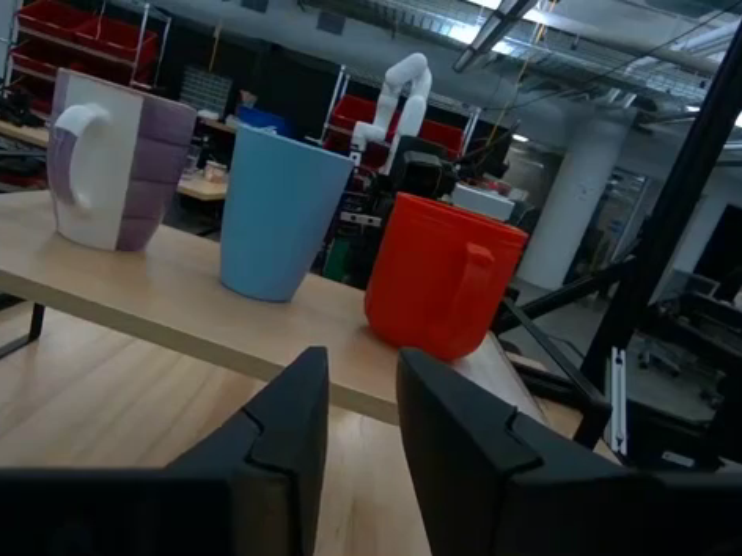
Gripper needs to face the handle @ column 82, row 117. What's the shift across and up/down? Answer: left: 146 millimeters; up: 49 millimeters
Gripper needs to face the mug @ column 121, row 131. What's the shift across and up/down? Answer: left: 131 millimeters; up: 40 millimeters
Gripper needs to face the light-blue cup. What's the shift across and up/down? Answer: left: 33 millimeters; up: 15 millimeters
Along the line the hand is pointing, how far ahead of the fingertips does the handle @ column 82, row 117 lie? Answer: approximately 199 millimeters
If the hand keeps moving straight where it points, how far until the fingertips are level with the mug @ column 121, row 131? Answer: approximately 215 millimeters
